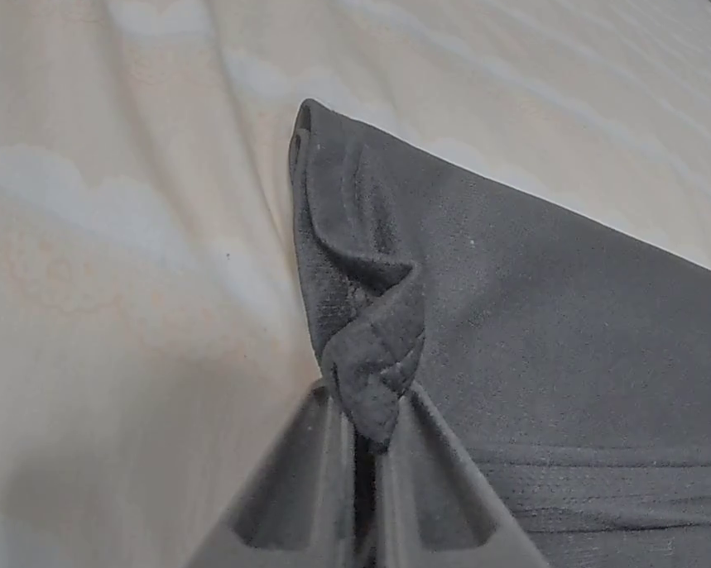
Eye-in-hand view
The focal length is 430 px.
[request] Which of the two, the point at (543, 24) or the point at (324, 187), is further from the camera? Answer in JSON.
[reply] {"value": "point at (543, 24)"}
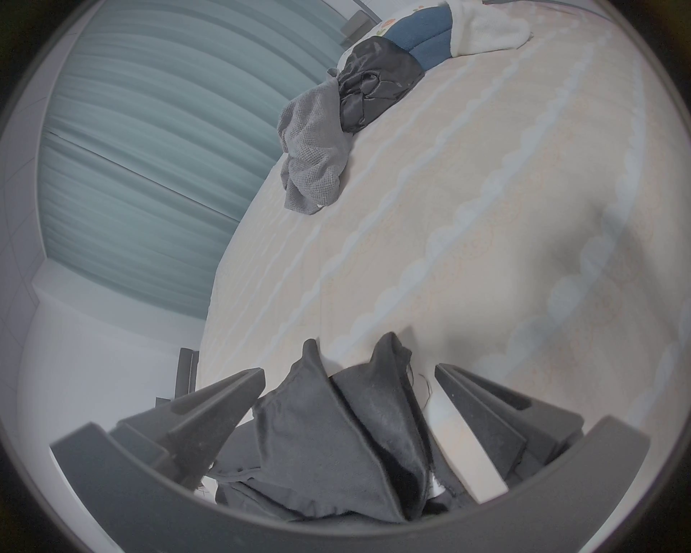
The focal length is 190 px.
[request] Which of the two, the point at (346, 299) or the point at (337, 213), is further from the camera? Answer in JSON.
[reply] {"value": "point at (337, 213)"}
